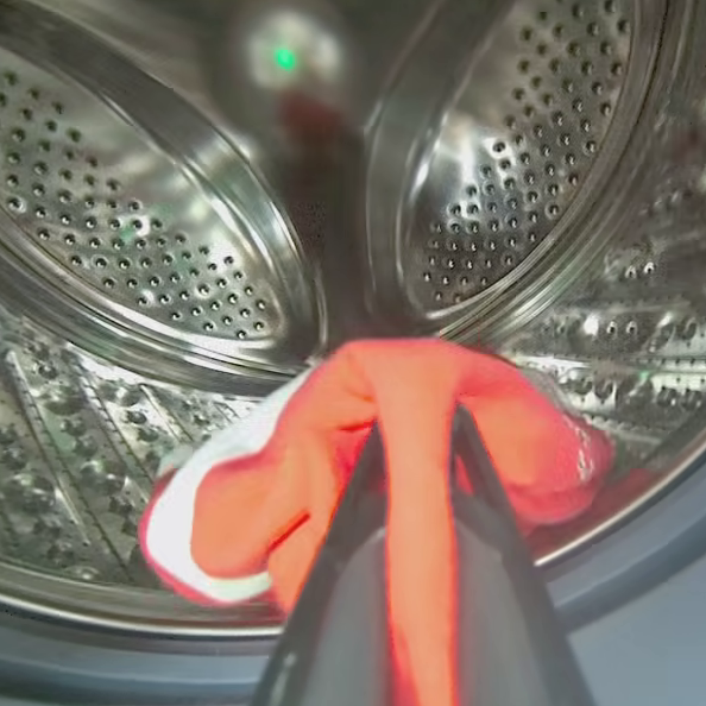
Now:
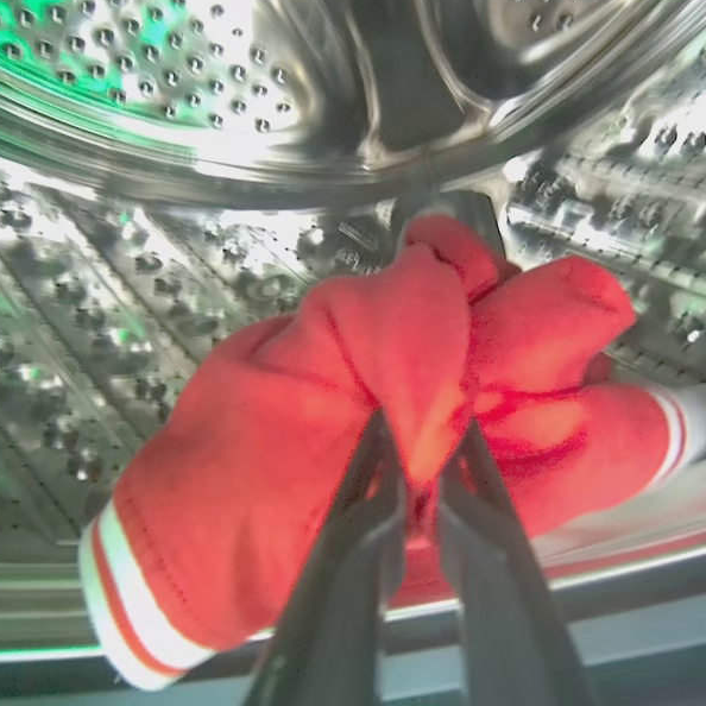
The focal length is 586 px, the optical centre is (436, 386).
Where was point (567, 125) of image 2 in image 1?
hidden
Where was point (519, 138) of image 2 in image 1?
hidden
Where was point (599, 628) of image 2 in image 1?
hidden
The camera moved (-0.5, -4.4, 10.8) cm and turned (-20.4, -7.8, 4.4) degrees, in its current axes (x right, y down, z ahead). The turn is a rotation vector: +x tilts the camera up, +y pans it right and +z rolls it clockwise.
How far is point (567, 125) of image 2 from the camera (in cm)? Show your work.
Match in image 1: hidden, so can't triangulate
Depth ≈ 36.9 cm
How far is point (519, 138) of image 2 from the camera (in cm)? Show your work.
Match in image 1: hidden, so can't triangulate
Depth ≈ 38.3 cm
